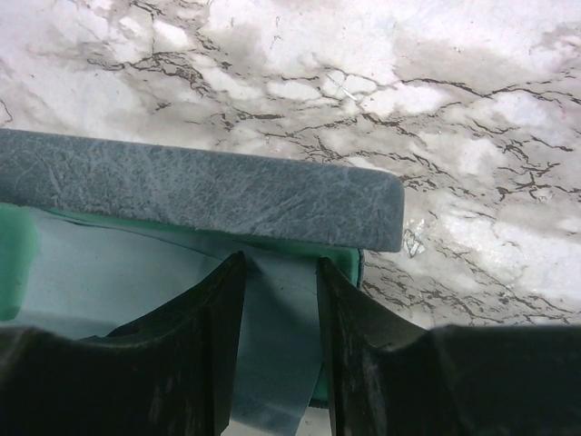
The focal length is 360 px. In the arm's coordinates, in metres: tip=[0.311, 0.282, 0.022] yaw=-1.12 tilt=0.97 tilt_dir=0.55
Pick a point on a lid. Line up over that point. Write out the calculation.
Lid: pixel (200, 186)
Spot straight below the gripper: (280, 267)
Gap right in the picture ≈ 0.000 m
Gap up in the picture ≈ 0.020 m
Picture right, in the arm's axes = (cos(yaw), sin(yaw)) = (cos(-1.12), sin(-1.12)) = (0.436, -0.900)
Picture up, in the arm's axes = (-sin(yaw), cos(yaw)) = (0.900, 0.436)
Move = gap right × picture right + gap up × picture up = 0.000 × (0.436, -0.900) + 0.020 × (0.900, 0.436) = (0.018, 0.009) m
Target = tip + move = (0.311, 0.282) + (0.018, 0.009) = (0.329, 0.291) m
Length of the move = √(0.018² + 0.009²) = 0.02012 m
Lined up to begin with (within 0.02 m)? 0.02012 ≥ 0.02, so no
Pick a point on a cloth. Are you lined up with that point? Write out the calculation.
Cloth: pixel (277, 354)
Spot straight below the gripper: (280, 267)
Gap right in the picture ≈ -0.002 m
Gap up in the picture ≈ -0.036 m
Picture right, in the arm's axes = (cos(yaw), sin(yaw)) = (cos(-1.12), sin(-1.12)) = (0.436, -0.900)
Picture up, in the arm's axes = (-sin(yaw), cos(yaw)) = (0.900, 0.436)
Move = gap right × picture right + gap up × picture up = -0.002 × (0.436, -0.900) + (-0.036) × (0.900, 0.436) = (-0.033, -0.014) m
Target = tip + move = (0.311, 0.282) + (-0.033, -0.014) = (0.278, 0.268) m
Length of the move = √((-0.033)² + (-0.014)²) = 0.036 m
Lined up (within 0.02 m)? 0.036 ≥ 0.02, so no
